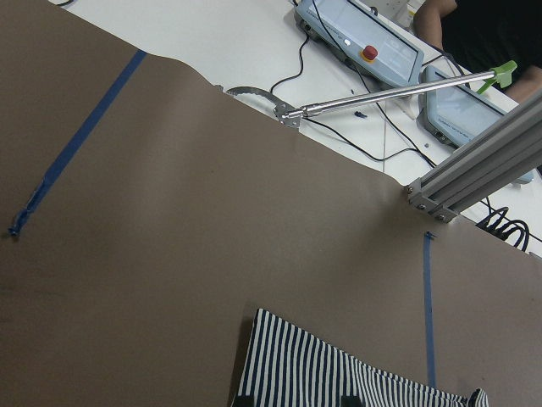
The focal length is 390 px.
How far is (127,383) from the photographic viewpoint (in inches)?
10.87

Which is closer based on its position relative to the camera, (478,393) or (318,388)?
(318,388)

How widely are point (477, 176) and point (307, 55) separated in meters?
0.457

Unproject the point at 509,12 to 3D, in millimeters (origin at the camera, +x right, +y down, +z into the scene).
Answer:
(783, -637, 1287)

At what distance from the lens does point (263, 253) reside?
0.380 metres

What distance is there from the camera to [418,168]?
0.759m

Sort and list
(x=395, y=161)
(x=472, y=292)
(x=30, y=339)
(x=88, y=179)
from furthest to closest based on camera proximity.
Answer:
(x=395, y=161) > (x=472, y=292) > (x=88, y=179) > (x=30, y=339)

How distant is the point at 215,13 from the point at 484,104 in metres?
0.683

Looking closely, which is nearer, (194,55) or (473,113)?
(194,55)

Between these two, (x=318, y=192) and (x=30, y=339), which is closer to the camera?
(x=30, y=339)

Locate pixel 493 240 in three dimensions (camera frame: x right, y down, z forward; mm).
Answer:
(316, 49, 561)

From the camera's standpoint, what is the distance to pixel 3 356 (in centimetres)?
25.3

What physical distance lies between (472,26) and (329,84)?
2.965 ft

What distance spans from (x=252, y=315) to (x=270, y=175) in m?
0.158

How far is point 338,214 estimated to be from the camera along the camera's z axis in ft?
1.472

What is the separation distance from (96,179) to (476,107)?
0.907m

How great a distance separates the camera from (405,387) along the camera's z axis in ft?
1.221

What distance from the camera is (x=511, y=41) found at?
4.376 feet

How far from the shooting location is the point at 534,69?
4.420 ft

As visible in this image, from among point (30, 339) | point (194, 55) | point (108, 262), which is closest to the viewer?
point (30, 339)

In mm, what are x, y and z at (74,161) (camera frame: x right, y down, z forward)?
(-170, -38, 340)

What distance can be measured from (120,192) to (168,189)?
4.2 cm

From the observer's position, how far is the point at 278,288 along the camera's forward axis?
1.207 feet
